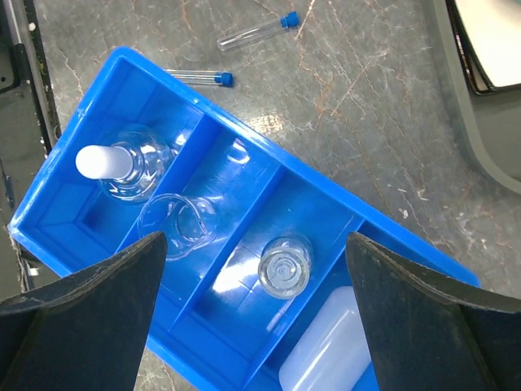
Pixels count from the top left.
Q: Would the white stopper get closer to the centre if the camera's view shifted left?
A: yes
Q: Along the camera's left-right direction, which way would the white stopper have to move to get farther from the white squeeze bottle at 325,349: left or right?
A: left
Q: A scan reads the image's pixels row by row starting from the bottom. Which does it reach first, the white squeeze bottle at 325,349 or the white stopper?
A: the white squeeze bottle
